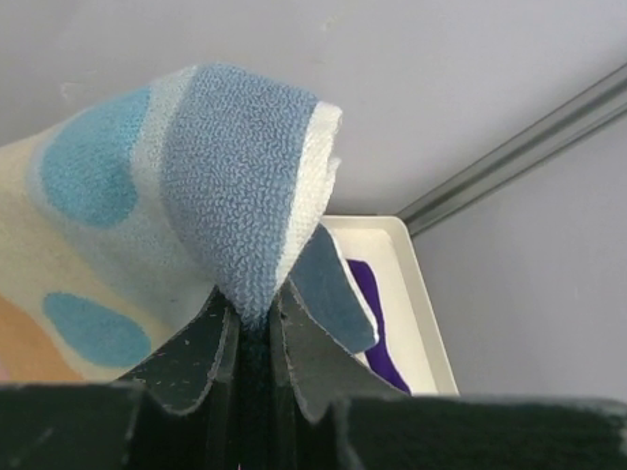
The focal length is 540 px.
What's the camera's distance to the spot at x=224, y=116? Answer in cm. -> 12 cm.
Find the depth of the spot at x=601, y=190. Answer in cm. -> 50 cm.
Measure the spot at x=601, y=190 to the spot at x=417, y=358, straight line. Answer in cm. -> 23 cm.
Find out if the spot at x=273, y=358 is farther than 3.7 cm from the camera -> Yes.
